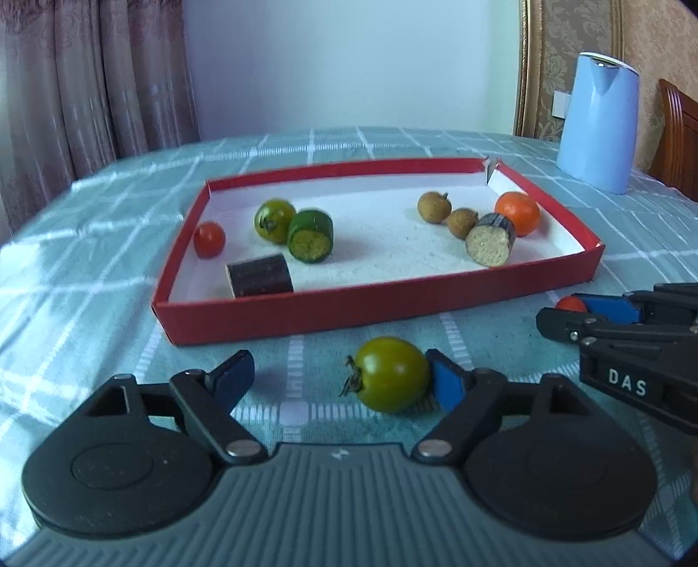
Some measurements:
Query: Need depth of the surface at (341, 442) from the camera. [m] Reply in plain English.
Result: The depth of the surface at (341, 442) is 0.131 m.
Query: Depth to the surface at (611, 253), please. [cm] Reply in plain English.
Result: Relative to the camera, the surface at (611, 253) sits at a depth of 24.4 cm.
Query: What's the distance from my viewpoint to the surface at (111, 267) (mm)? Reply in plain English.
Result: The camera is separated from the surface at (111, 267) by 244 mm.
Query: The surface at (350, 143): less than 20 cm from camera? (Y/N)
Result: N
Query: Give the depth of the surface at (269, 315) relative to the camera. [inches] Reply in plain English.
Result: The distance between the lens and the surface at (269, 315) is 6.6 in.
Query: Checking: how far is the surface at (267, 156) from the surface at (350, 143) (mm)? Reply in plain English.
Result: The surface at (350, 143) lies at a distance from the surface at (267, 156) of about 142 mm.
